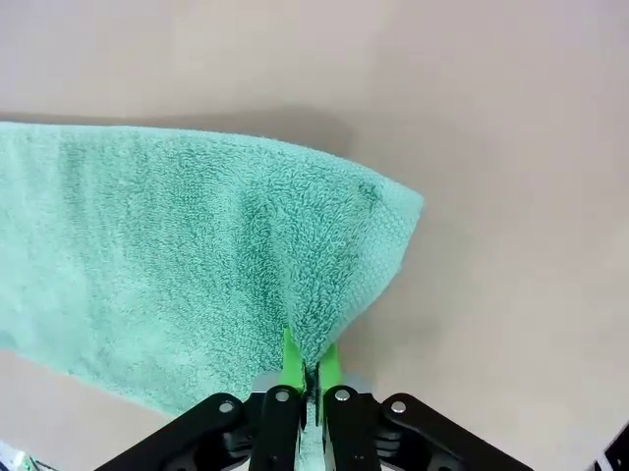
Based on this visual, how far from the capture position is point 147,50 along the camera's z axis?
133 millimetres

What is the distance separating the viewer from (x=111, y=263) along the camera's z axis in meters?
0.150

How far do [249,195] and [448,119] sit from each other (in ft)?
0.303

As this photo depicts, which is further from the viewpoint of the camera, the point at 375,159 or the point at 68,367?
the point at 68,367

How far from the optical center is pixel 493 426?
0.212 m

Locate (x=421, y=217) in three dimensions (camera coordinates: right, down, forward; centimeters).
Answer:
(4.9, -1.2, 16.1)

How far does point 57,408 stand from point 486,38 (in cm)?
42.8

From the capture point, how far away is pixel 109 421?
24.5cm

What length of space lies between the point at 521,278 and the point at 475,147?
78 millimetres

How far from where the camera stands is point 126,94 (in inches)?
5.56

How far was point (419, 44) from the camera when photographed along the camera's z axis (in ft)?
0.429

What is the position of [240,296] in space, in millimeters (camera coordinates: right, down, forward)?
(-31, 22, 144)

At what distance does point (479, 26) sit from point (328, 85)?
0.243 feet

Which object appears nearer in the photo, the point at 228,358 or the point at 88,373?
the point at 228,358

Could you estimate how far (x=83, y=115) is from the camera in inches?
5.52

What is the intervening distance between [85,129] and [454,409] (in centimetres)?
26.6

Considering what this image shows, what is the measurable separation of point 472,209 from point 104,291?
0.611 feet

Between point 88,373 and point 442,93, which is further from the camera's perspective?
point 88,373

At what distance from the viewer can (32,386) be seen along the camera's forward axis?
24.1cm

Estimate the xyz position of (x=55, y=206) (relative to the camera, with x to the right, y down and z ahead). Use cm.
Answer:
(-12.9, -1.8, 14.2)

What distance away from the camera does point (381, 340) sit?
18.6cm
